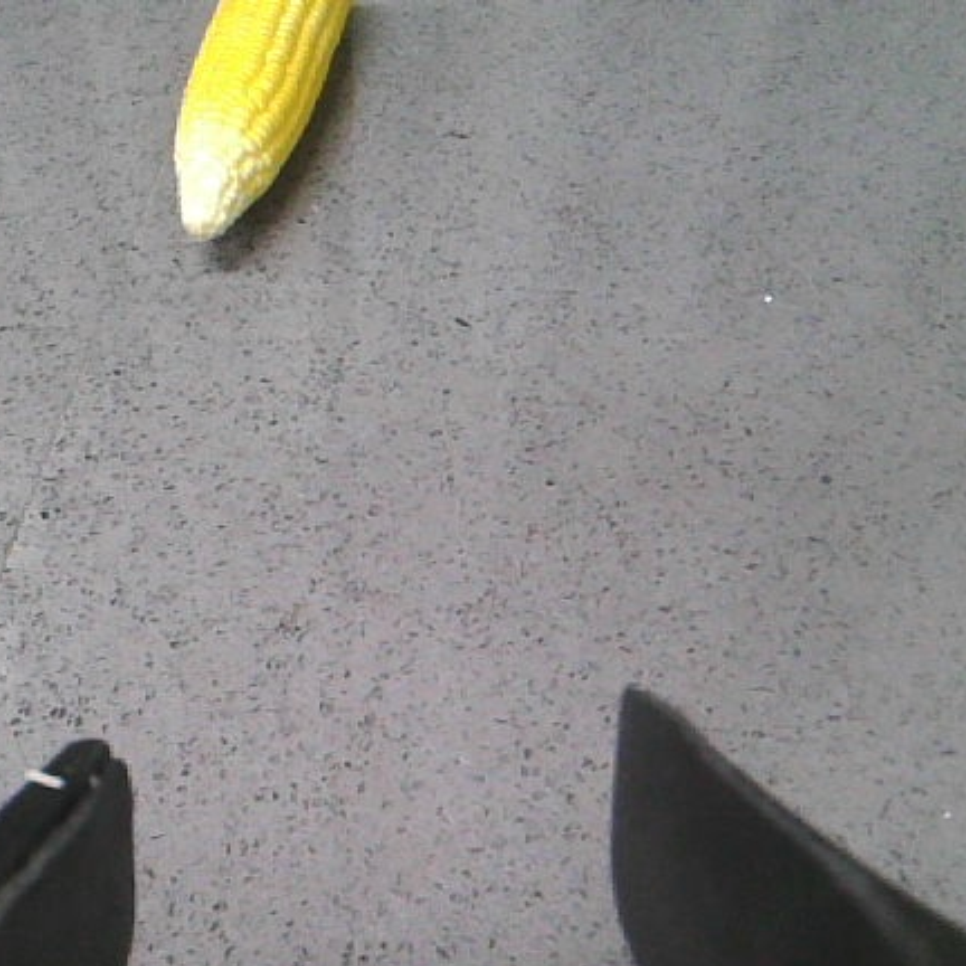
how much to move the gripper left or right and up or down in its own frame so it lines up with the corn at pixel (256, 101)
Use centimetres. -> Move 4.1 centimetres left and 6.9 centimetres up.
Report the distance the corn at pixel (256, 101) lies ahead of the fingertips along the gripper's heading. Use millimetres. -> Close to 315 millimetres.
